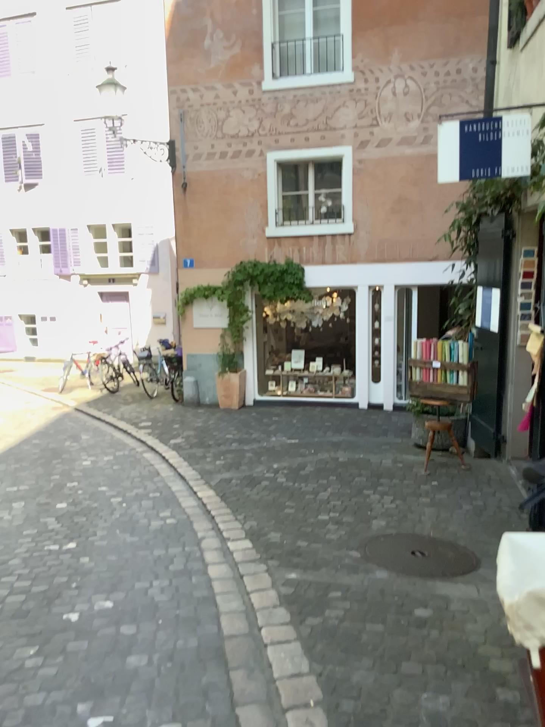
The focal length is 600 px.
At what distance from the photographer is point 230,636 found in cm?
274

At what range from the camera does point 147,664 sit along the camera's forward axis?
2.53 m

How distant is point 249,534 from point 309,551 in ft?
1.79

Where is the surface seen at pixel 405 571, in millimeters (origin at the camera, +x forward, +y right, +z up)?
(3434, 753, -1193)

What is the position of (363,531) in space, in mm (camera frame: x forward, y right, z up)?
(4184, 623, -1177)

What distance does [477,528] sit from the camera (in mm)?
4488

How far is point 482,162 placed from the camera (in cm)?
412

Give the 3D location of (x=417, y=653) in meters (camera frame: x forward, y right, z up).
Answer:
(2.51, 0.60, -1.22)

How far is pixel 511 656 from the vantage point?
2.50m

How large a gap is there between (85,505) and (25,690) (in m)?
2.56

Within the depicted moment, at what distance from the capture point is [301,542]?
392 centimetres

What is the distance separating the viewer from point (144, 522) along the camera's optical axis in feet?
14.6

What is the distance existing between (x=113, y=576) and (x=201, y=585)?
0.55 metres

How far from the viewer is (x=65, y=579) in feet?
11.4

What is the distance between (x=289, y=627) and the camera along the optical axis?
9.06 ft
